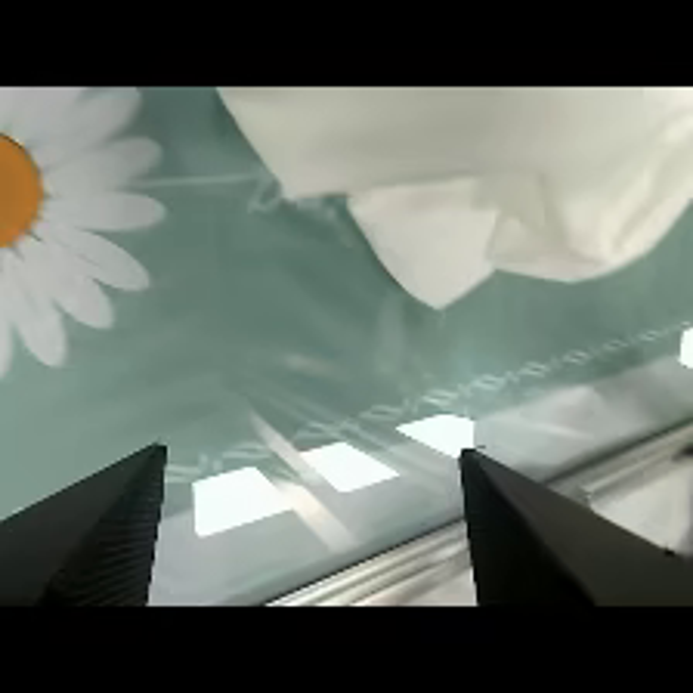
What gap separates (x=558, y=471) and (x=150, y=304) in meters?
0.277

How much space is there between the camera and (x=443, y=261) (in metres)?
0.348

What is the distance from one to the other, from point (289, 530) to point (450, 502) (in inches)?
3.93

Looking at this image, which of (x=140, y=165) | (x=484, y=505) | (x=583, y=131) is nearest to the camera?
(x=484, y=505)

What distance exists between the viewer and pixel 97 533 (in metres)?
0.088

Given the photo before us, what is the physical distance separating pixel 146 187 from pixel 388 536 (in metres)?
0.208

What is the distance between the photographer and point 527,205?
37.0 centimetres

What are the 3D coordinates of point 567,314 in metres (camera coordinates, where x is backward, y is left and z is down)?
(-0.410, -0.135, -0.025)

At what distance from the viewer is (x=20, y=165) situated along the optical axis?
0.235 metres

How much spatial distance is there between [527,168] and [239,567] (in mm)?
233

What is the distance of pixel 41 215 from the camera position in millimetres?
243

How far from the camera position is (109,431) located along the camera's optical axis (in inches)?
10.74

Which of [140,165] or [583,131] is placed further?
[583,131]

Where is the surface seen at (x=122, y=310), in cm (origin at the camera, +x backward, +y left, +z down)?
(-26.5, 7.1, -1.7)

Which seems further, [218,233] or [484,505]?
[218,233]

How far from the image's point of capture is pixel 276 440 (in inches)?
12.49

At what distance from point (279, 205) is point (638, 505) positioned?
0.334 meters

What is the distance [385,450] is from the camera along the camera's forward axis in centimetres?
35.5

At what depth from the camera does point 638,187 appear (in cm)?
41.7

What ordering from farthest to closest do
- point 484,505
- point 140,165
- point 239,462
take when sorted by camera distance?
point 239,462, point 140,165, point 484,505

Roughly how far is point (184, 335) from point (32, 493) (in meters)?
0.078

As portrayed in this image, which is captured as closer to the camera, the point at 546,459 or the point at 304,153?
the point at 304,153

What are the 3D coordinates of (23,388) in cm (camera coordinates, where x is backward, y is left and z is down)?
(-25.1, 10.1, 1.0)
